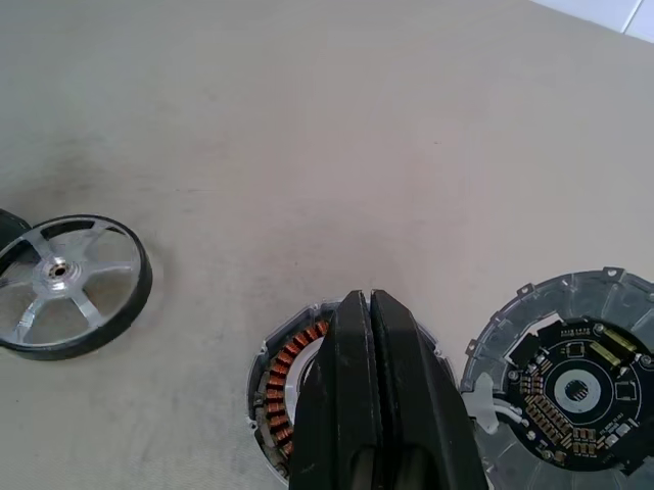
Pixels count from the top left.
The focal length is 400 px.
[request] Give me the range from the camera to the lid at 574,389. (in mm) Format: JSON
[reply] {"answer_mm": 126}
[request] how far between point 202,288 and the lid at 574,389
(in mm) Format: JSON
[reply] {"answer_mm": 186}
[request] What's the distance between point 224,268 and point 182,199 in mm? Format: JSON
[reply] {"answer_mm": 71}
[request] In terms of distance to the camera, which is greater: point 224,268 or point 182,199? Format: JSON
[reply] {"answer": "point 182,199"}
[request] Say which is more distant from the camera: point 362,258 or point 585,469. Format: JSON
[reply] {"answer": "point 362,258"}
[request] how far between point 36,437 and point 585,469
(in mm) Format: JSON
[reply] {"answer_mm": 218}
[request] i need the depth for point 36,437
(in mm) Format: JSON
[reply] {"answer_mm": 182}
